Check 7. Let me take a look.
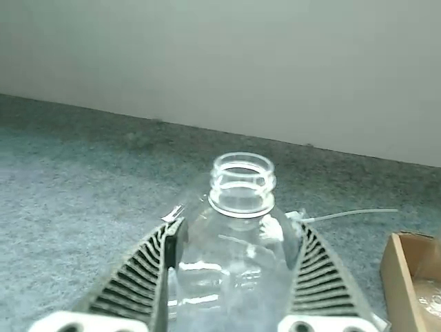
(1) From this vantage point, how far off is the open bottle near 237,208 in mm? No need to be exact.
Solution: 102 mm
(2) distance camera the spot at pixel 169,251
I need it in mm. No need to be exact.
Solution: 104 mm
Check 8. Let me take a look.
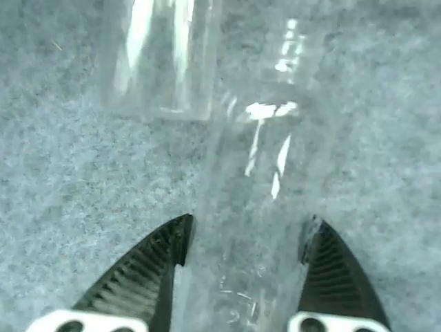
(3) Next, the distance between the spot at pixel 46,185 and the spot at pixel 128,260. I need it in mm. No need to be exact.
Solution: 97 mm
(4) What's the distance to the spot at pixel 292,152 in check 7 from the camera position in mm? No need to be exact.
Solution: 455 mm
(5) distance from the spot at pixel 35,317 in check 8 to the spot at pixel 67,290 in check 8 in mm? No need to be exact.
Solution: 32 mm
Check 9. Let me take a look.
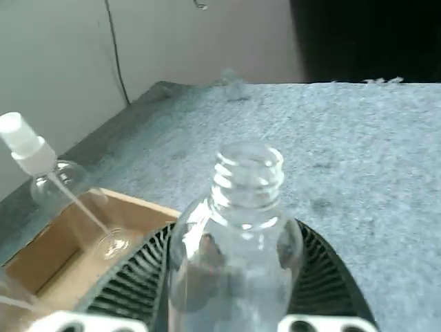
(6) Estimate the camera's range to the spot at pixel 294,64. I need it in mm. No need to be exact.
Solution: 1086 mm
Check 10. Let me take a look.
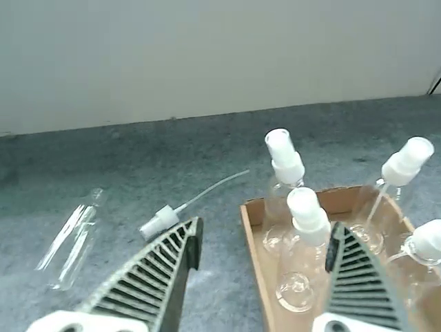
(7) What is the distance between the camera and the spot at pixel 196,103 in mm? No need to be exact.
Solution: 478 mm
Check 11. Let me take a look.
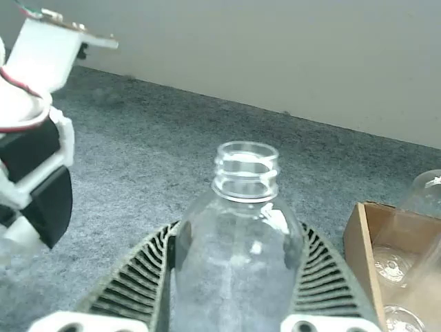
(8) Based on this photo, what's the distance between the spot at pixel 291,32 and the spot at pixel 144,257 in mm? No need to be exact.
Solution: 373 mm
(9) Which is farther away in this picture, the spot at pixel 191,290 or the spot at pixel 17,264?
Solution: the spot at pixel 17,264
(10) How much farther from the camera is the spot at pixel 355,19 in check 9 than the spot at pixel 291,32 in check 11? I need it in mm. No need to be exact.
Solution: 611 mm
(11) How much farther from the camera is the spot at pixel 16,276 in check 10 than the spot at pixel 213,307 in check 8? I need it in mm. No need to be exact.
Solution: 175 mm
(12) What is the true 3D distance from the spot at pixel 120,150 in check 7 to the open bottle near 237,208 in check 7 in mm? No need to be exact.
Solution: 371 mm
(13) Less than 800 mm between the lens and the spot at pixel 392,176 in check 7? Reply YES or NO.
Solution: YES
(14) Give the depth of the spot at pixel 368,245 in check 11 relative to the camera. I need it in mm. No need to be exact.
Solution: 227 mm
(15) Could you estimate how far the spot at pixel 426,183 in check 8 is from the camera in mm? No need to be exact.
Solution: 114 mm
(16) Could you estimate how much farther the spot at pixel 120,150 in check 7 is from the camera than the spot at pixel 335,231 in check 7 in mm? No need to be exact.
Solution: 118 mm
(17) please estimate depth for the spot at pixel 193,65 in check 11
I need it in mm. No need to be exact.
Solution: 457 mm
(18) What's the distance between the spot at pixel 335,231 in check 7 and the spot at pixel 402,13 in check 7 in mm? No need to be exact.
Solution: 263 mm
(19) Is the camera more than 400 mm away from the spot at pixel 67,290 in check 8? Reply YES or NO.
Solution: NO
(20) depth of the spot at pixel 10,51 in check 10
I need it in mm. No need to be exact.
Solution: 393 mm
